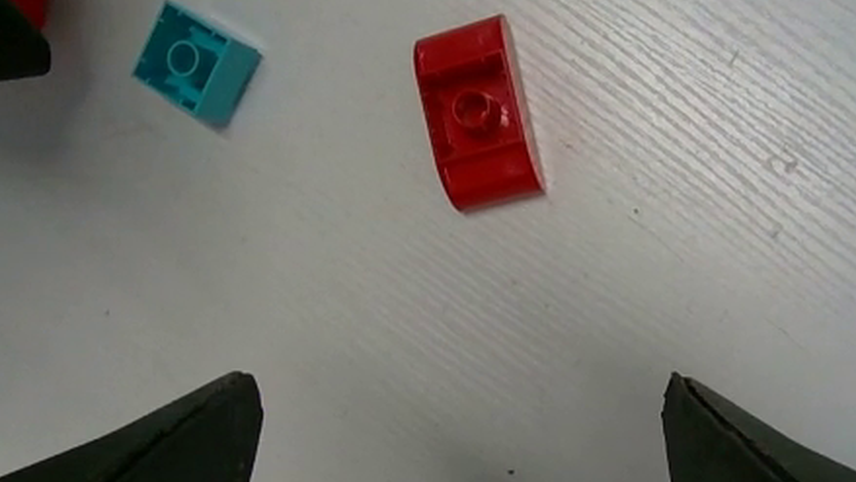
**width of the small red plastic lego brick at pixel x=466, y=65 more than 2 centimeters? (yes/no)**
yes

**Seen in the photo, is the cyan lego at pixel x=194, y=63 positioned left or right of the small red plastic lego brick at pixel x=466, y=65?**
left

